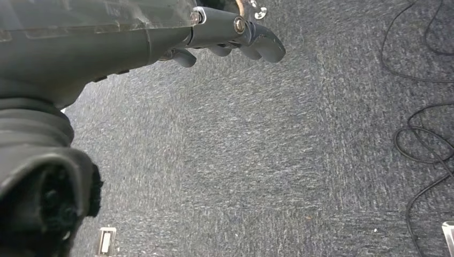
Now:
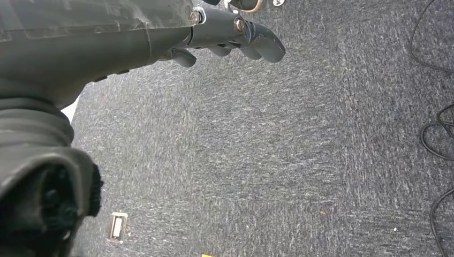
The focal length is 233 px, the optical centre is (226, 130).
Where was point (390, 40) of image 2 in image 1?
[363, 51]
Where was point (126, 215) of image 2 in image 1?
[114, 230]
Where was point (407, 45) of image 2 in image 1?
[379, 56]
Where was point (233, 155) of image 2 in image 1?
[221, 164]
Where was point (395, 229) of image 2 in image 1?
[375, 230]
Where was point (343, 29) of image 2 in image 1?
[320, 41]
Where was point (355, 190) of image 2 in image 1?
[337, 194]
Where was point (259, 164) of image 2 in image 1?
[246, 172]
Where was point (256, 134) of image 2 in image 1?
[242, 143]
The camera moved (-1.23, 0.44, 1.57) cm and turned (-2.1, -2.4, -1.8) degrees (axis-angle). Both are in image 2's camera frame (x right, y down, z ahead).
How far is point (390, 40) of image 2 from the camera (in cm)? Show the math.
In image 1: (363, 51)
Lens distortion: small
Without the rotation = (363, 51) rotated by (2.1, 2.4, 1.8) degrees = (381, 44)
Disparity in x = 381 - 390 = -9 px, too small to triangulate
Depth by eye ≈ 57.1 cm
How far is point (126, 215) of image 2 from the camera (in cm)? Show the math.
In image 1: (114, 230)
Lens distortion: small
Without the rotation = (114, 230) rotated by (2.1, 2.4, 1.8) degrees = (124, 215)
Disparity in x = 124 - 126 = -2 px, too small to triangulate
Depth by eye ≈ 99.5 cm
